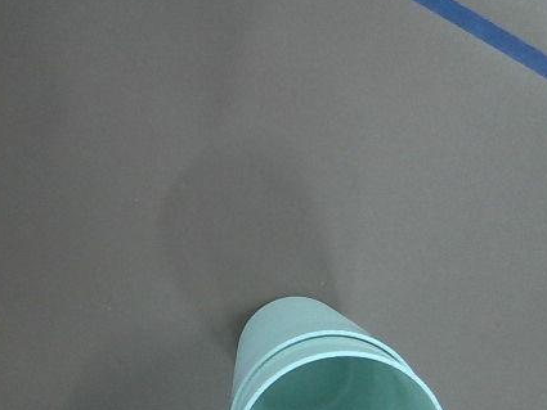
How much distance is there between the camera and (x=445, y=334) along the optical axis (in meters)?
0.319

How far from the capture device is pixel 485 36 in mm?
300

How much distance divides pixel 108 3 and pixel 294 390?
8.21 inches

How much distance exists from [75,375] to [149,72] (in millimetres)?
154

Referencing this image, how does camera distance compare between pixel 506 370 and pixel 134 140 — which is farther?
pixel 506 370

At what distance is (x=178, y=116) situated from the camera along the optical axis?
0.284m

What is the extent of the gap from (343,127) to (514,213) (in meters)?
0.100

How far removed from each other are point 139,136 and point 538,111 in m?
0.200

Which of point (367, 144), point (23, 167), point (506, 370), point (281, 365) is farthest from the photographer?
point (506, 370)

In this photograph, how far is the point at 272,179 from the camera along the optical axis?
295 mm

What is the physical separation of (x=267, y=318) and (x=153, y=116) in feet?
0.362

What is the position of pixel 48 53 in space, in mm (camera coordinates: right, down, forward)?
(-105, -71, 272)

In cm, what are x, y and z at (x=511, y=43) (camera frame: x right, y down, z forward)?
(11.8, -8.0, 30.2)

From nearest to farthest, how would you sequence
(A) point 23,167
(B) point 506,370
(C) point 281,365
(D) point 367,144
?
1. (C) point 281,365
2. (A) point 23,167
3. (D) point 367,144
4. (B) point 506,370

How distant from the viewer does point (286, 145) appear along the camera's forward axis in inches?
11.55

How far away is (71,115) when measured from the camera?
27.7cm

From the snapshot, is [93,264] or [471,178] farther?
[471,178]

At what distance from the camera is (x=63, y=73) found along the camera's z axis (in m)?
0.274

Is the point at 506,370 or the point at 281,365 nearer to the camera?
the point at 281,365

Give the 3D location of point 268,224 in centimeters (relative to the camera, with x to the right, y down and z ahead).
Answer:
(-0.3, 1.0, 29.7)

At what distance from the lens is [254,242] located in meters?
0.298

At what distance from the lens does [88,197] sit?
283mm

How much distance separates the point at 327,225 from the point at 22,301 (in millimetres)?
154
